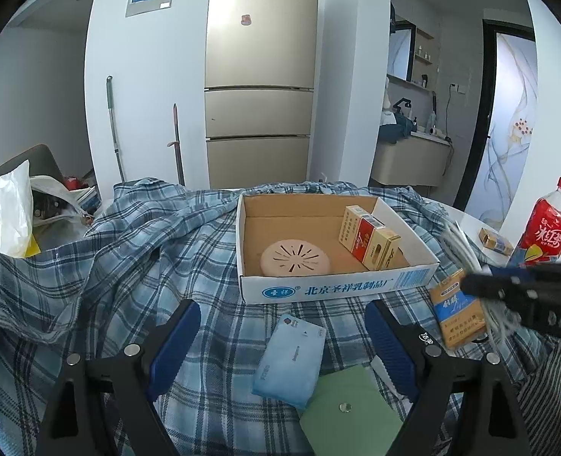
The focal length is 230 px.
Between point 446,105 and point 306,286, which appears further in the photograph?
point 446,105

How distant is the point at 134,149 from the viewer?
1.338m

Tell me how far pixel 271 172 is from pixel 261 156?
103mm

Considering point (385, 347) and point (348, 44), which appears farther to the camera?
point (348, 44)

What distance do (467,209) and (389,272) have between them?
205.4cm

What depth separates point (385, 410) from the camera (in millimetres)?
122

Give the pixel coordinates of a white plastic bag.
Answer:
[11,213]

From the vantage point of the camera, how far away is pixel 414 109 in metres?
1.665

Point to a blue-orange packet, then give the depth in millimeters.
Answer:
(459,316), 179 millimeters

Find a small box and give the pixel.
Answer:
[495, 241]

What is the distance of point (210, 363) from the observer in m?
0.165

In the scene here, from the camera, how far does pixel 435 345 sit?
6.7 cm

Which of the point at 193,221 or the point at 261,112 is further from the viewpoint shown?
the point at 261,112

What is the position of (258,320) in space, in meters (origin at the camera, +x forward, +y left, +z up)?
(0.212, 0.021, -0.088)

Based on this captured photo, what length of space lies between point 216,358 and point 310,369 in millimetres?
82

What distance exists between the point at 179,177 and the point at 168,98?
22.81 inches

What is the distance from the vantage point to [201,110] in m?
1.341

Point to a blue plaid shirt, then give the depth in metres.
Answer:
[131, 270], 0.233 metres

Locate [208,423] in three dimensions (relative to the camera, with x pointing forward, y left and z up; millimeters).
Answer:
(120, 54, -143)

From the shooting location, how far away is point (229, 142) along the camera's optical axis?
1052 mm

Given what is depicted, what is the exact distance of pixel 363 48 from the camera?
3.175 ft

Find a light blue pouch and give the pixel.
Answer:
[289,365]

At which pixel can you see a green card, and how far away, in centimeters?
[349,411], 12.7 centimeters
